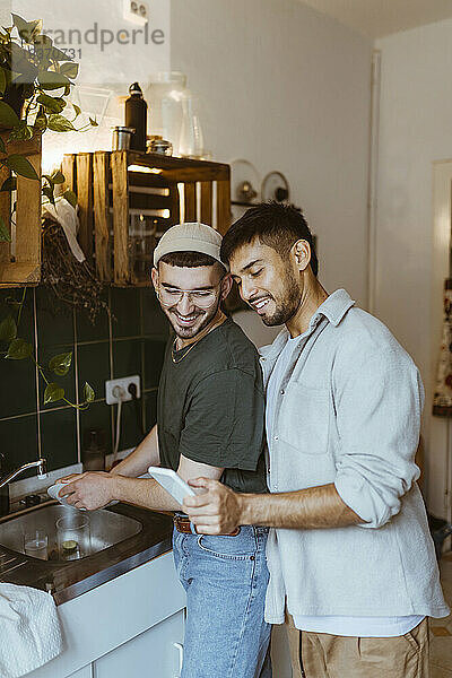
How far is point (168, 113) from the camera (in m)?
2.520
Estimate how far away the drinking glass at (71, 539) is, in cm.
209.2
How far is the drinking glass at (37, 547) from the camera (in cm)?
206.4
